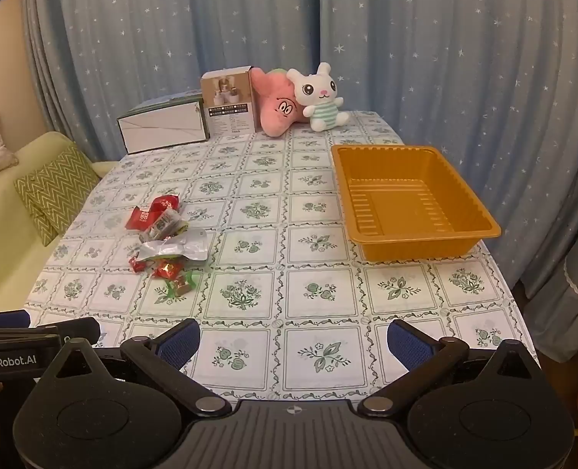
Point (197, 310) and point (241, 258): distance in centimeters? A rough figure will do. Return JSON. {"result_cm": 10}
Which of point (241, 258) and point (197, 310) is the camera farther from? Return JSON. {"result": "point (241, 258)"}
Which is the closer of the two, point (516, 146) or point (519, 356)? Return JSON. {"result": "point (519, 356)"}
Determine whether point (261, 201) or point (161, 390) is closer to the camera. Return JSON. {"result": "point (161, 390)"}
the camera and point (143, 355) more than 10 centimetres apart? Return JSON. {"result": false}
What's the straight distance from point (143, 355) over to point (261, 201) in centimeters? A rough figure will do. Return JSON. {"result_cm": 44}
